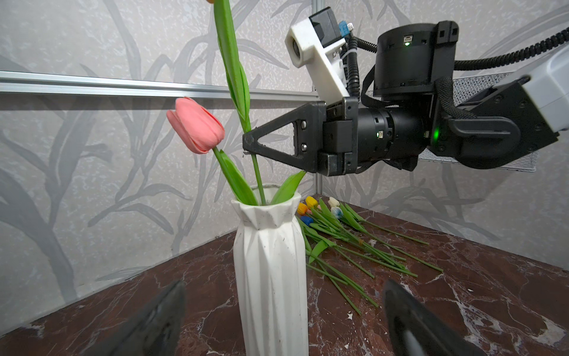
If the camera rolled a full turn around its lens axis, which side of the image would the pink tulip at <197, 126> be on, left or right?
left
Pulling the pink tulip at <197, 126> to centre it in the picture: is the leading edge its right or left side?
right
